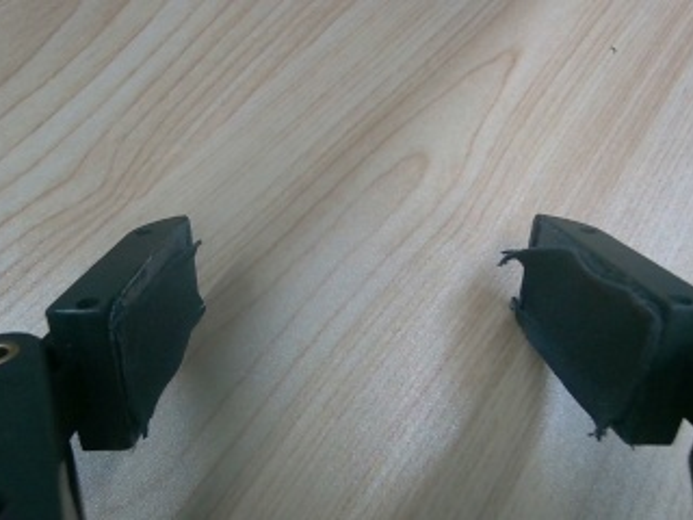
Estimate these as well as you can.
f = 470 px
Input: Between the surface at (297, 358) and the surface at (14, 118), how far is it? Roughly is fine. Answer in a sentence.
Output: The 3D distance between the surface at (14, 118) and the surface at (297, 358) comes to 0.10 m.
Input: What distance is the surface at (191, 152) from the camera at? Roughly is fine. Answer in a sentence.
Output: Relative to the camera, the surface at (191, 152) sits at a depth of 0.12 m.
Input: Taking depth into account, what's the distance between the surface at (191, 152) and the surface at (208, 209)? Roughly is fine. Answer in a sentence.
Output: A straight line from the surface at (191, 152) to the surface at (208, 209) would be 0.02 m long.
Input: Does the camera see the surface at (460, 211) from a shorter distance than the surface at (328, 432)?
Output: No.
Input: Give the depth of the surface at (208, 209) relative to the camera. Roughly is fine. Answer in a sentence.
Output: The range from the camera to the surface at (208, 209) is 0.12 m.
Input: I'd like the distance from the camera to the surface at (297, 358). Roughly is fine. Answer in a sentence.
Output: The distance between the camera and the surface at (297, 358) comes out to 0.10 m.
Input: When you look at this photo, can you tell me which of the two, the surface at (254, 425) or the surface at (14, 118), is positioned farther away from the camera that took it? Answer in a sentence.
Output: Comparing the surface at (254, 425) with the surface at (14, 118), the object at greater depth is the surface at (14, 118).
